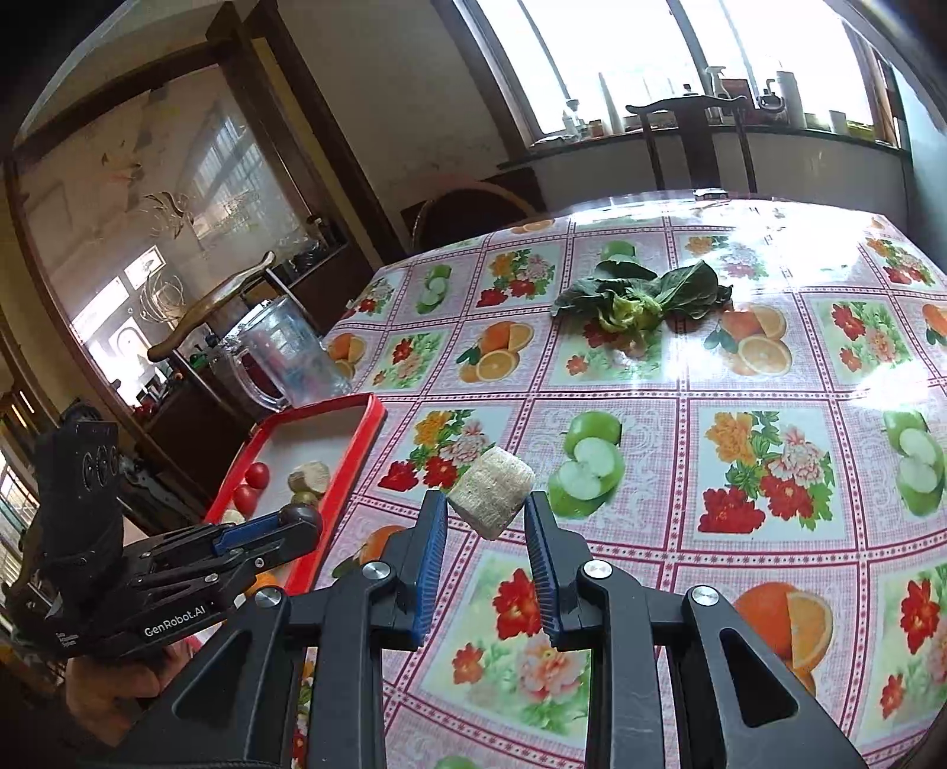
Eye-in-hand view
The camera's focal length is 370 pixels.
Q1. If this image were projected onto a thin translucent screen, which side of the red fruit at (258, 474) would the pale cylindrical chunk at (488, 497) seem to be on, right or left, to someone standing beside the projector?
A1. right

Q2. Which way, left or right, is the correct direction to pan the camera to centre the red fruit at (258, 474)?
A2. left

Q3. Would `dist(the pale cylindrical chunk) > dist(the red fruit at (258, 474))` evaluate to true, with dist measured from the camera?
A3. no

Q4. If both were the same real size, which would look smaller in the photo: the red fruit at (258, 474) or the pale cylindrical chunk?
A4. the red fruit

